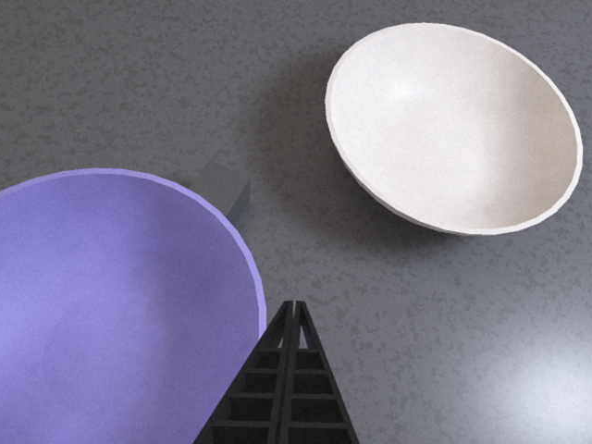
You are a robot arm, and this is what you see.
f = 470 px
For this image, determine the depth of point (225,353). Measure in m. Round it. 0.22 metres
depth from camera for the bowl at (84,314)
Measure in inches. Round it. 9 inches
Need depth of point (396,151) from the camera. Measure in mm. 304 millimetres
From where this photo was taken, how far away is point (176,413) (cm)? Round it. 22 centimetres
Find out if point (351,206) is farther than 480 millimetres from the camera Nope
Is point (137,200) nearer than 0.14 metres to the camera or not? Nope
